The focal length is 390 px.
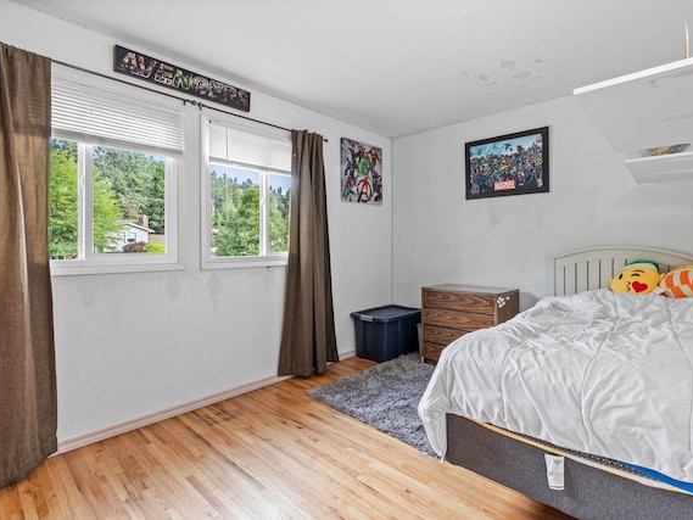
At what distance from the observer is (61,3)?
2035mm

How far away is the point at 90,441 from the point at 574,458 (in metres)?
2.45

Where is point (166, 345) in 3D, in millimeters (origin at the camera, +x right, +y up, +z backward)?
(-1186, -563, -2604)

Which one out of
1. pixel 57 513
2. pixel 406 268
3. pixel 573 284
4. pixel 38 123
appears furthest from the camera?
pixel 406 268

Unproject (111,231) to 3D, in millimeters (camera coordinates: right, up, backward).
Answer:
(-1448, 173, -2447)

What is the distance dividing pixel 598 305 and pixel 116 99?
328 cm

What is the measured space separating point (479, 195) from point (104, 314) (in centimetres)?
319

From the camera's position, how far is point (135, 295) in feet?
8.09

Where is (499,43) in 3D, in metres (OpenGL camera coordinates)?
(0.94, 1.33, -2.35)

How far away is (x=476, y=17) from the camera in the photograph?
2.09 metres

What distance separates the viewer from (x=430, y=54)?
2.49 metres

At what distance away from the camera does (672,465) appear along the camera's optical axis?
1099 millimetres

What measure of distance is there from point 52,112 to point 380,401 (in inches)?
103

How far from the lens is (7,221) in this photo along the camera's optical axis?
6.21ft

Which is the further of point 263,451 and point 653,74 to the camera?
point 263,451

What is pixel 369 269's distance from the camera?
13.6 ft

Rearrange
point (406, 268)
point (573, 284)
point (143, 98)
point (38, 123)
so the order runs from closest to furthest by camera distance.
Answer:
point (38, 123) → point (143, 98) → point (573, 284) → point (406, 268)

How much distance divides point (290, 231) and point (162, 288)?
108 cm

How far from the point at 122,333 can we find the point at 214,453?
929mm

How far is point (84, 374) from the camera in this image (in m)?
2.25

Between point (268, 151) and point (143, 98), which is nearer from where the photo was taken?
point (143, 98)

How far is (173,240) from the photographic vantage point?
2.68 metres

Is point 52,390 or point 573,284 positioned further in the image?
point 573,284
